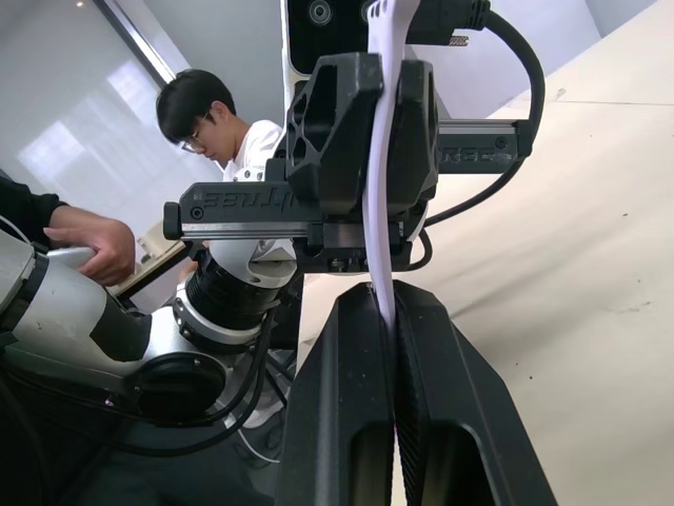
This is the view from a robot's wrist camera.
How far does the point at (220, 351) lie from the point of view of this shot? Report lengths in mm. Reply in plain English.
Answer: The point at (220, 351) appears at a camera distance of 312 millimeters.
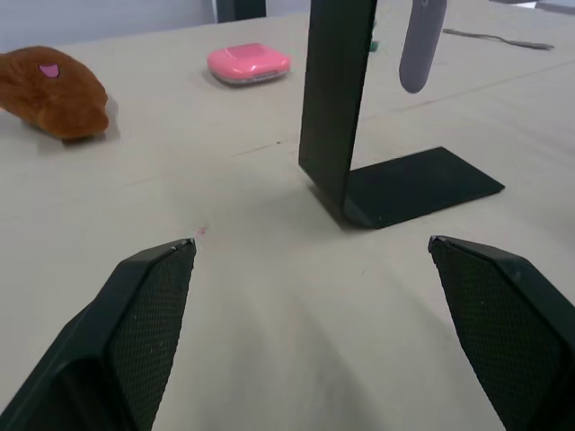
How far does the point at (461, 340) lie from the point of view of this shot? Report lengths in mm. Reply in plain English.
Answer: The point at (461, 340) appears at a camera distance of 87 millimeters.
